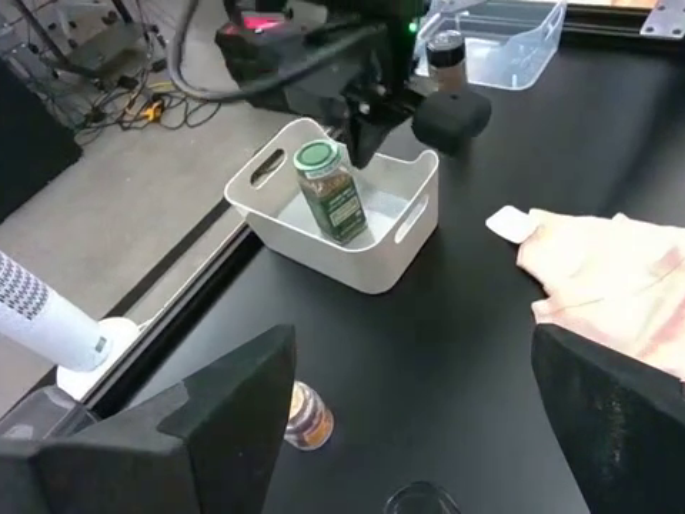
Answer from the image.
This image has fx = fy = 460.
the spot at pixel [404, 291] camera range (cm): 45.0
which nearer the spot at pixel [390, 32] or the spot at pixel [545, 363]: spot at pixel [545, 363]
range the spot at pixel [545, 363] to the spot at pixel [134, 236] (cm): 210.2
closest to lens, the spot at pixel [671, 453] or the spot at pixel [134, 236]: spot at pixel [671, 453]
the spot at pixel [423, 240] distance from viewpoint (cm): 46.8
